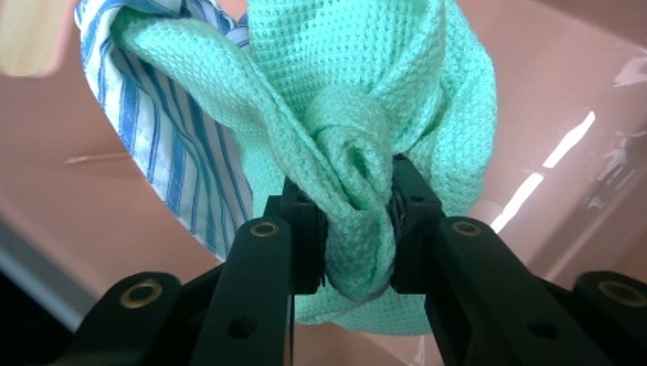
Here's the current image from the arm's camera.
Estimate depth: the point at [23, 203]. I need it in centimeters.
15.2 centimeters.

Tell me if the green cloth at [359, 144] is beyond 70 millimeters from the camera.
Yep.

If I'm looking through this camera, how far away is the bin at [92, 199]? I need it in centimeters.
17.8 centimeters.

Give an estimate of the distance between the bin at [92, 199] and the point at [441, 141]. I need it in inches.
7.1 inches.

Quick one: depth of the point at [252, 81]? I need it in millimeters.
88 millimeters.

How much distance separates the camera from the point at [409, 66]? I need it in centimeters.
9.4 centimeters.

